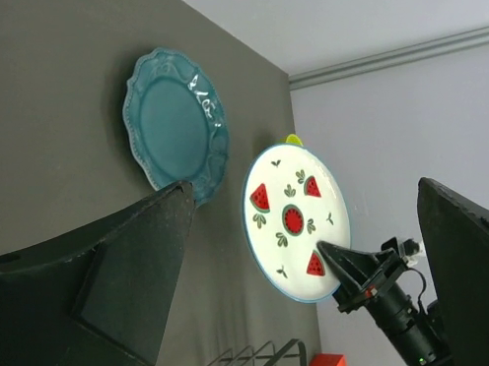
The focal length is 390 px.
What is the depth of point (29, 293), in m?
0.063
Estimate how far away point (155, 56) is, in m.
0.466
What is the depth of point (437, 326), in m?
0.500
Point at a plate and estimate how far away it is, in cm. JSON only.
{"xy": [294, 208], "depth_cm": 51.7}
